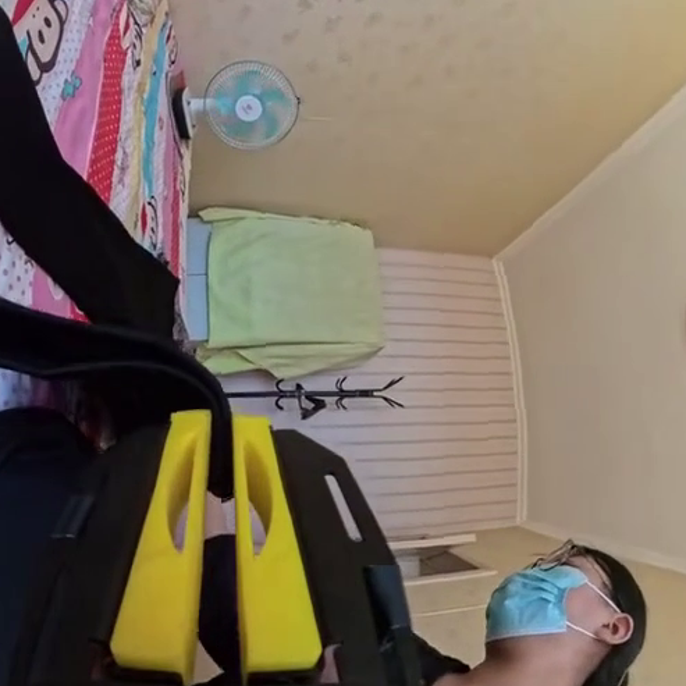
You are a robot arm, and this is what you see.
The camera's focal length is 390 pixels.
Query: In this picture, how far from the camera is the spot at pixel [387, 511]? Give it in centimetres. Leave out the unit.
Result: 251
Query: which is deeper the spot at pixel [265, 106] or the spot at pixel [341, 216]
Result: spot at pixel [341, 216]
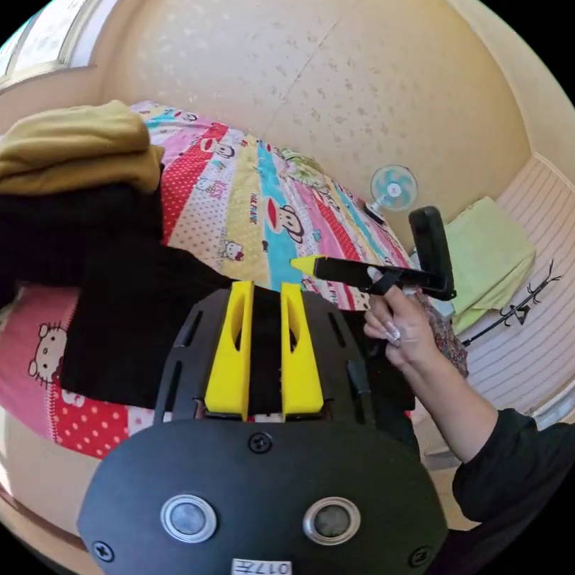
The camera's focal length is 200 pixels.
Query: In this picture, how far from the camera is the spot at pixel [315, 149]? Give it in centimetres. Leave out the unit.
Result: 125
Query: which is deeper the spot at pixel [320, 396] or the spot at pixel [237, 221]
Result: spot at pixel [237, 221]
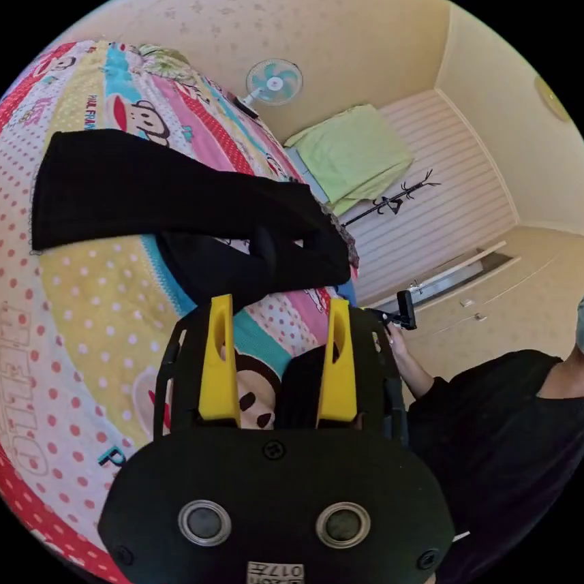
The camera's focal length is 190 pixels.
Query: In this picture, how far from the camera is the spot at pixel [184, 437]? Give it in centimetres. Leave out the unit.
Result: 4
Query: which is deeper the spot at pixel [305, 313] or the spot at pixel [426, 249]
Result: spot at pixel [426, 249]
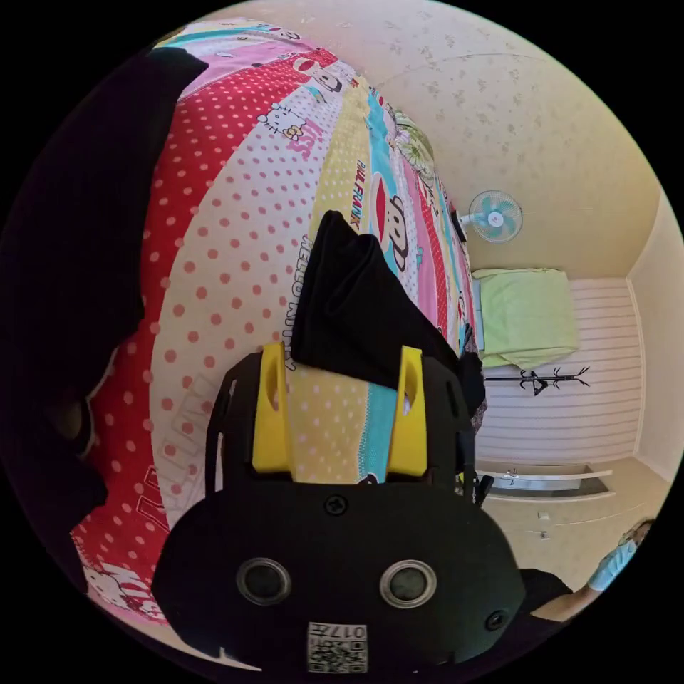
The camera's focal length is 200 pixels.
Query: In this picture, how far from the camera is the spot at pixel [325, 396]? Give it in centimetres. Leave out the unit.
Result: 19
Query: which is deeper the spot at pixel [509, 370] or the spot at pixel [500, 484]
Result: spot at pixel [509, 370]
